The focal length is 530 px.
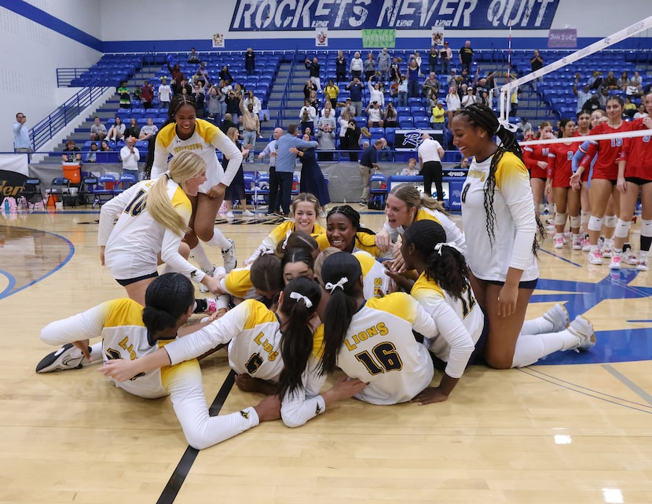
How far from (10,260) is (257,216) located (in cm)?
511

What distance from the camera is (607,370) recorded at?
3049 millimetres

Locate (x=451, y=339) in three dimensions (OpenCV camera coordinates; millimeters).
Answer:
(588, 409, 2498)

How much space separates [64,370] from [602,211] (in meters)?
5.52

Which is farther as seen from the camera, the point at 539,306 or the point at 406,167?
the point at 406,167

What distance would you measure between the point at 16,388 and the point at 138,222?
43.8 inches

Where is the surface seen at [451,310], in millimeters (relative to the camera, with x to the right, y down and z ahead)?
(597, 281, 2535)

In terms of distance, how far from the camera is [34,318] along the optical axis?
13.2 feet

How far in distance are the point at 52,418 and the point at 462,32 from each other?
21.9 metres

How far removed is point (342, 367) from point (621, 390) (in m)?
1.49

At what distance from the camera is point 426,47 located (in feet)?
68.8

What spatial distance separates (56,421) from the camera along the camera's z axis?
248 centimetres

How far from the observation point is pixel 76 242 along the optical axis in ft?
25.3

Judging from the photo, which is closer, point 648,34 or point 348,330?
point 348,330

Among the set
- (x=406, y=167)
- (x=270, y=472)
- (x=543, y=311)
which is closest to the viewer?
(x=270, y=472)

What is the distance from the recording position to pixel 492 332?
2.99 m

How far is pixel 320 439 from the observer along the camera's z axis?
7.56 feet

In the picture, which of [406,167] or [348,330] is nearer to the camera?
[348,330]

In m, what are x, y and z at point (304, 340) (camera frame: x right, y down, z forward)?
(-0.10, 0.39, 2.38)

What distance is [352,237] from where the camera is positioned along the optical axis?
11.7ft

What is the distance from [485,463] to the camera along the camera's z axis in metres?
2.10

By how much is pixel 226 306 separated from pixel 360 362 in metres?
1.32

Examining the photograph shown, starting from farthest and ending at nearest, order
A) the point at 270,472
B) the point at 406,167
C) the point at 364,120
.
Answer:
1. the point at 364,120
2. the point at 406,167
3. the point at 270,472
